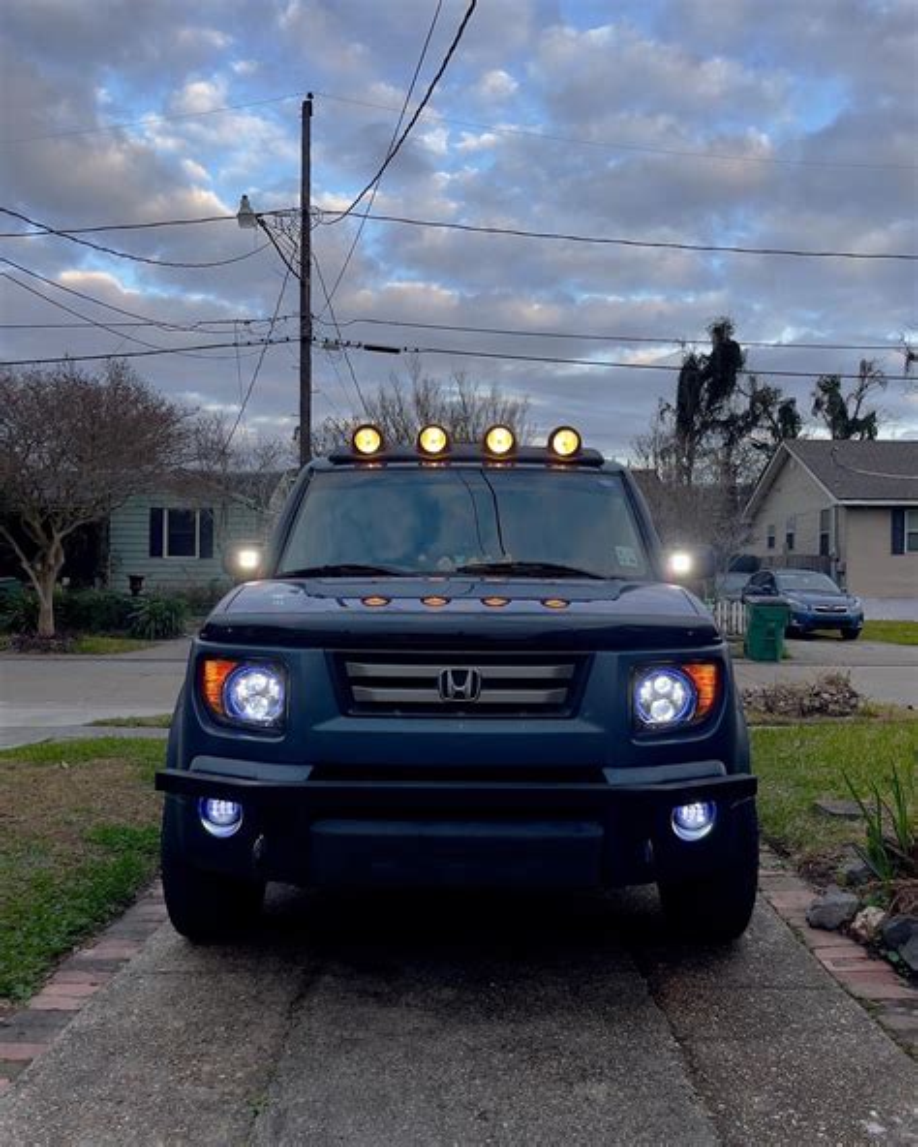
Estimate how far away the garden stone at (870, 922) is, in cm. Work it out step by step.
Edges: (874, 906), (862, 942)
True size ≈ 15.0 cm
Size in pixels = sqrt((874 - 862)^2 + (942 - 906)^2) = 38 px
Focal length ≈ 1080 px
Depth = focal length * true size / size in pixels = 1080 * 15.0 / 38 = 426.3 cm
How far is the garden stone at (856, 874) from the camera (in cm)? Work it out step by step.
Edges: (838, 872), (871, 872)
True size ≈ 14.9 cm
Size in pixels = 871 - 838 = 33 px
Depth = focal length * true size / size in pixels = 1080 * 14.9 / 33 = 487.6 cm
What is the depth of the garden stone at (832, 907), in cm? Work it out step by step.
Edges: (807, 910), (858, 910)
True size ≈ 21.1 cm
Size in pixels = 858 - 807 = 51 px
Depth = focal length * true size / size in pixels = 1080 * 21.1 / 51 = 446.8 cm
